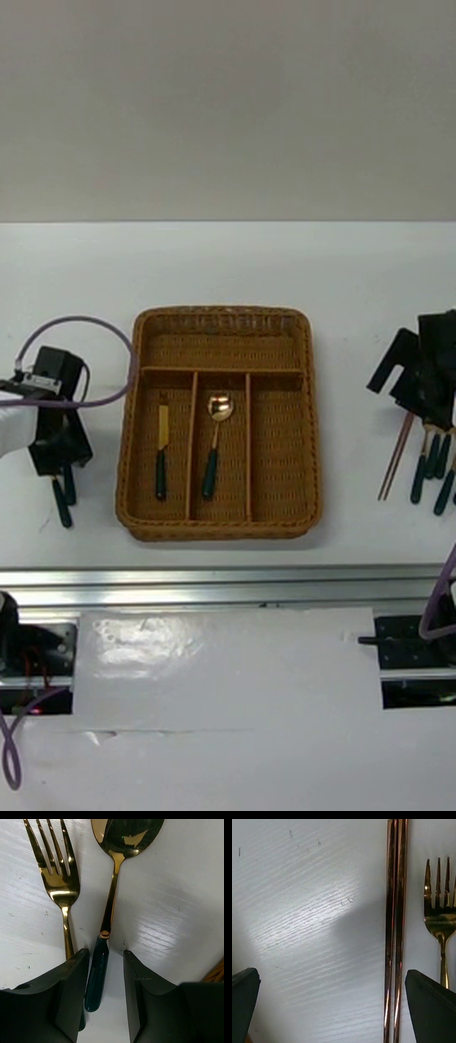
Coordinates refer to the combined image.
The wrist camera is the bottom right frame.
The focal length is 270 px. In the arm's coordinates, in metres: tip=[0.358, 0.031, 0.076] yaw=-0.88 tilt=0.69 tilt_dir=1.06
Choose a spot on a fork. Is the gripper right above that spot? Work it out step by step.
Fork: pixel (442, 915)
Spot straight below the gripper: (357, 946)
Gap right in the image ≈ 0.059 m
Gap up in the image ≈ 0.028 m
Image right, in the arm's axes = (cos(yaw), sin(yaw)) = (cos(-0.88), sin(-0.88)) = (0.637, -0.771)
Image up, in the arm's axes = (-sin(yaw), cos(yaw)) = (0.771, 0.637)
Move = gap right * image right + gap up * image up = 0.059 * (0.637, -0.771) + 0.028 * (0.771, 0.637) = (0.059, -0.028) m
Target = tip + move = (0.358, 0.031) + (0.059, -0.028) = (0.417, 0.003) m
Distance to move = sqrt(0.059^2 + (-0.028)^2) = 0.065 m
Lined up (within 0.02 m)? 0.065 >= 0.02, so no
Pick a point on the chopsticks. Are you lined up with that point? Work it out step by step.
Chopsticks: pixel (399, 942)
Spot straight below the gripper: (357, 946)
Gap right in the image ≈ 0.031 m
Gap up in the image ≈ 0.006 m
Image right, in the arm's axes = (cos(yaw), sin(yaw)) = (cos(-0.88), sin(-0.88)) = (0.637, -0.771)
Image up, in the arm's axes = (-sin(yaw), cos(yaw)) = (0.771, 0.637)
Move = gap right * image right + gap up * image up = 0.031 * (0.637, -0.771) + 0.006 * (0.771, 0.637) = (0.024, -0.020) m
Target = tip + move = (0.358, 0.031) + (0.024, -0.020) = (0.382, 0.011) m
Distance to move = sqrt(0.024^2 + (-0.020)^2) = 0.031 m
Lined up (within 0.02 m)? 0.031 >= 0.02, so no
